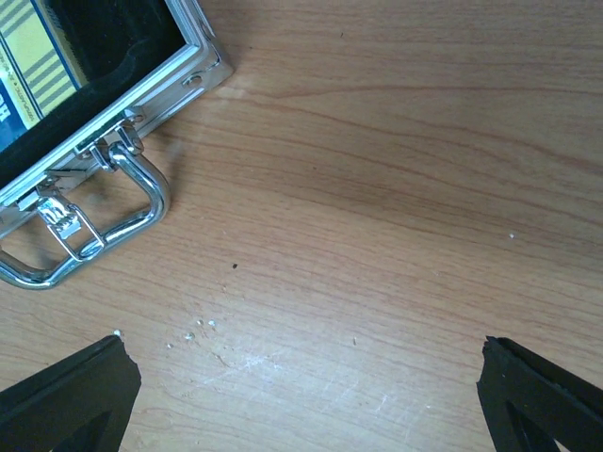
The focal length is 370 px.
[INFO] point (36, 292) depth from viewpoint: 20.4 cm
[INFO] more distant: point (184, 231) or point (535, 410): point (184, 231)
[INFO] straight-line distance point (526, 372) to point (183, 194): 15.1 cm
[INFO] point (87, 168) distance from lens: 17.5 cm
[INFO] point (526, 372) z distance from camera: 7.5 cm
